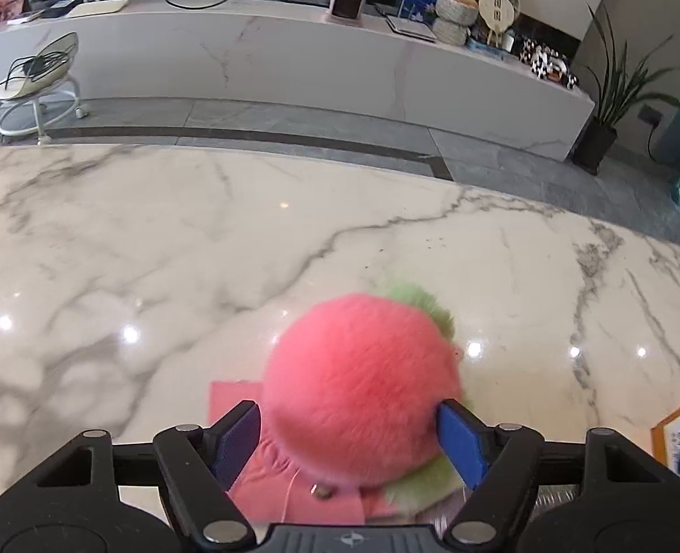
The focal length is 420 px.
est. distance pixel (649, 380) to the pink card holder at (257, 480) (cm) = 32.7
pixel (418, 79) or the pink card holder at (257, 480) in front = pink card holder at (257, 480)
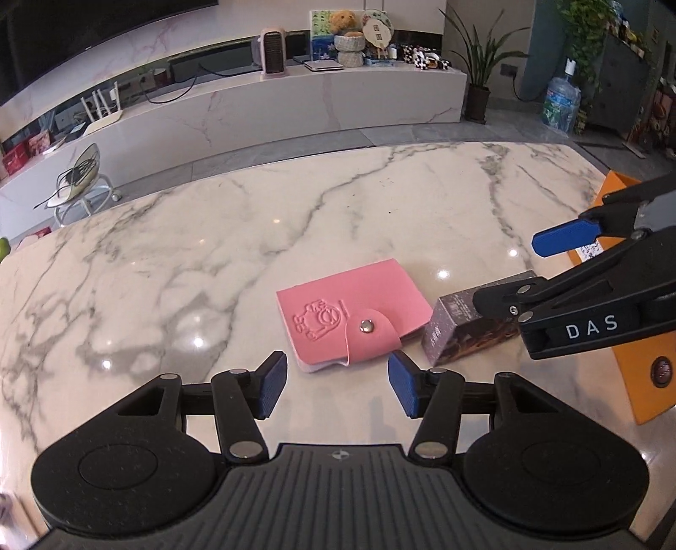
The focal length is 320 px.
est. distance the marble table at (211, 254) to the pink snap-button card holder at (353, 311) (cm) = 16.0
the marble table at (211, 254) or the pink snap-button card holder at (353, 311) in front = pink snap-button card holder
